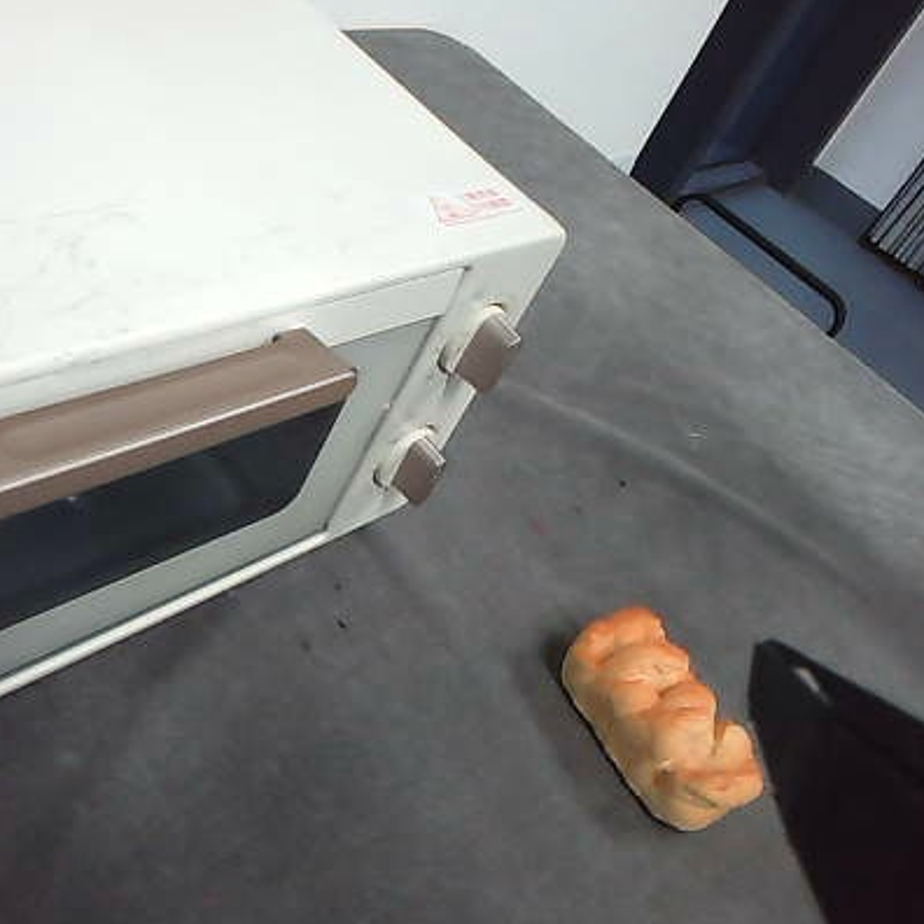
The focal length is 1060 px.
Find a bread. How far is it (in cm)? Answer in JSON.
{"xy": [661, 715], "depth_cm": 48.8}
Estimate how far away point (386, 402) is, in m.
0.448
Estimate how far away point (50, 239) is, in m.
0.308
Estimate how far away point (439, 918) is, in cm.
42.8
